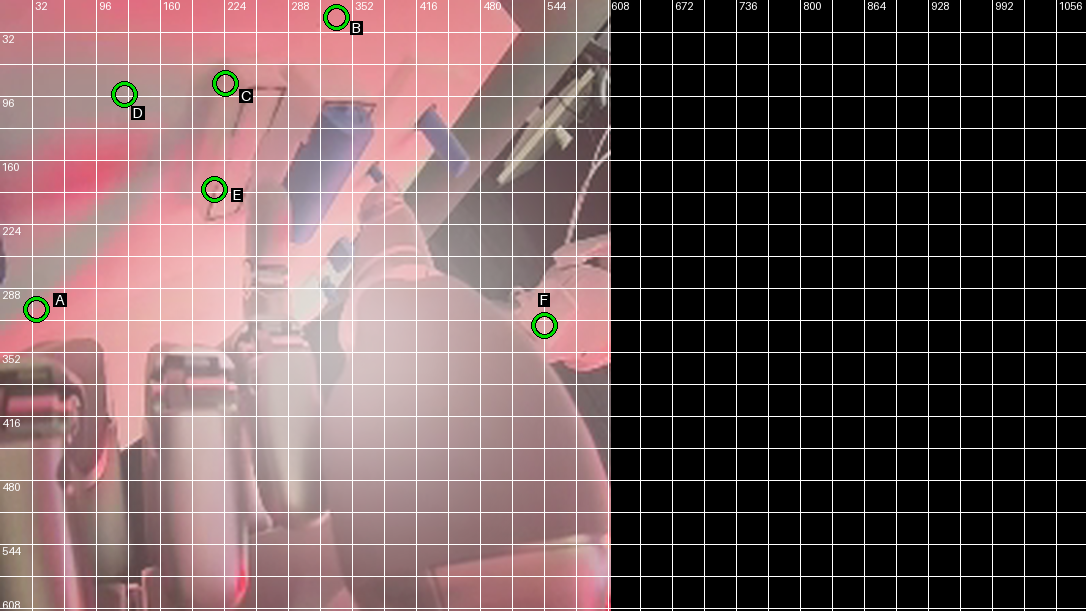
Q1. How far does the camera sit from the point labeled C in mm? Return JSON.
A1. {"result_mm": 113}

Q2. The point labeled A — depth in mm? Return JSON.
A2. {"result_mm": 126}

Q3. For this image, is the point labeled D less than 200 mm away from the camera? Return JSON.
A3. {"result": true}

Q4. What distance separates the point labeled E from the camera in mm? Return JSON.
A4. {"result_mm": 138}

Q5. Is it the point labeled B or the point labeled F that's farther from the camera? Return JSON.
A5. {"result": "point labeled F"}

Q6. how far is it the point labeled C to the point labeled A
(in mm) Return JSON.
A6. {"result_mm": 102}

